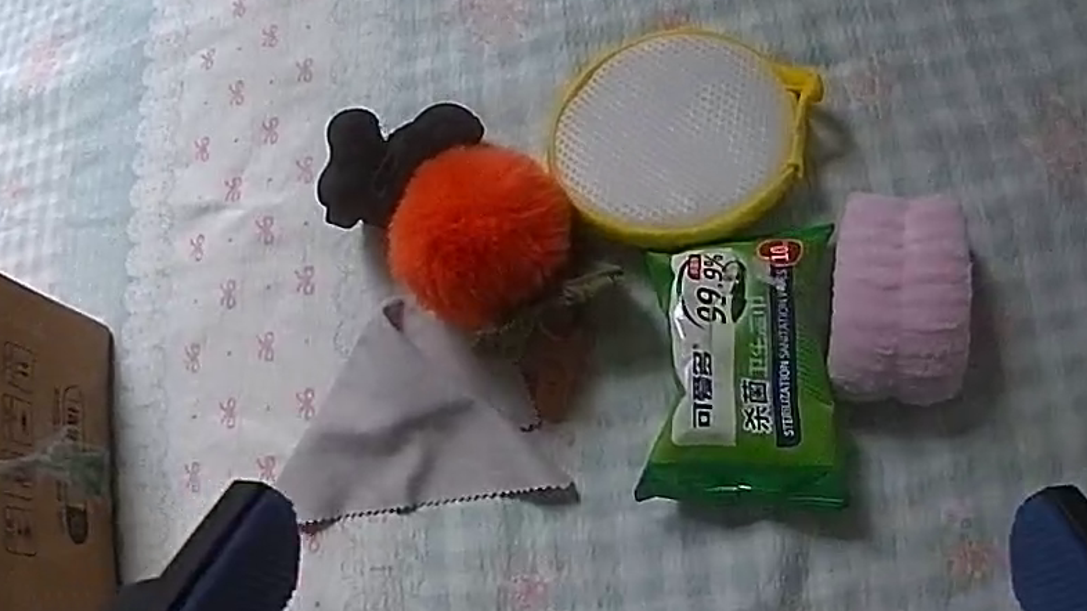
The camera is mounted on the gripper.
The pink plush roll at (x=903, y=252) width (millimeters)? 50 millimeters.
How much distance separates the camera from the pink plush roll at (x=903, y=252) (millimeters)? 302 millimeters.
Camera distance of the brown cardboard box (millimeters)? 309 millimeters.
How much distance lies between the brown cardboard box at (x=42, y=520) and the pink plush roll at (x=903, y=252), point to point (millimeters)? 398 millimeters.
